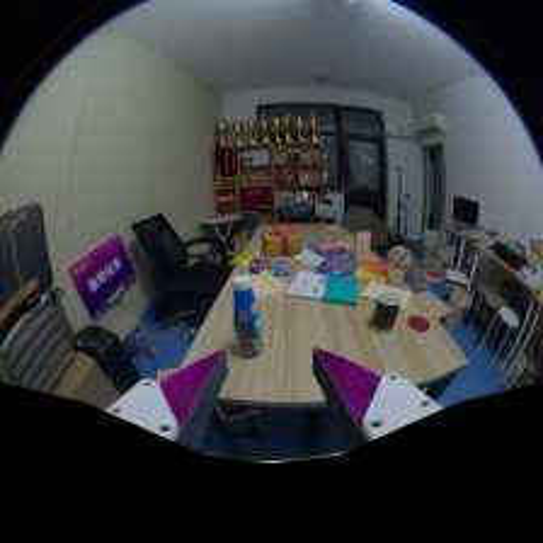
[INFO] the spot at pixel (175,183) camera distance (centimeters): 219.7
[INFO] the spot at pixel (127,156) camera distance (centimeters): 130.5
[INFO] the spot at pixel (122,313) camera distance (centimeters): 119.4
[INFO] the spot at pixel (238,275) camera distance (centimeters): 104.5
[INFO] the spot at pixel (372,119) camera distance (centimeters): 289.6
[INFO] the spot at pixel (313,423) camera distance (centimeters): 96.5
